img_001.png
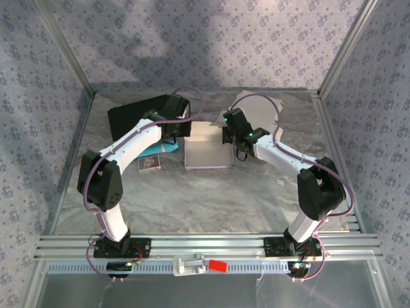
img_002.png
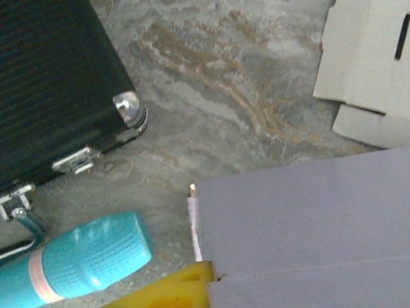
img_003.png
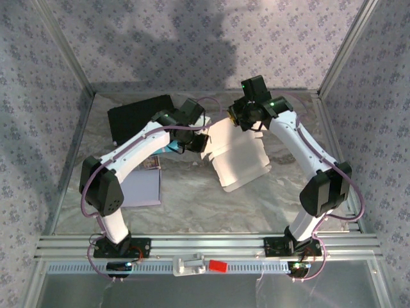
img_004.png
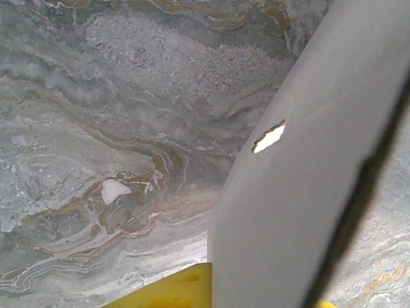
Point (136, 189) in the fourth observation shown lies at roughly 24.3 cm from the camera.
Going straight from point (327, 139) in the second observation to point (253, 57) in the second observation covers 9.1 cm.
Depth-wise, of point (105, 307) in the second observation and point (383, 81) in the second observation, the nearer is point (105, 307) in the second observation.
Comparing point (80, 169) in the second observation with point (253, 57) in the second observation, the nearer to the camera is point (80, 169) in the second observation.
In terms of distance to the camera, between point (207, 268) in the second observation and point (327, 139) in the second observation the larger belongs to point (327, 139) in the second observation.
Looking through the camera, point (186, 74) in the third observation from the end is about 25.1 cm away.
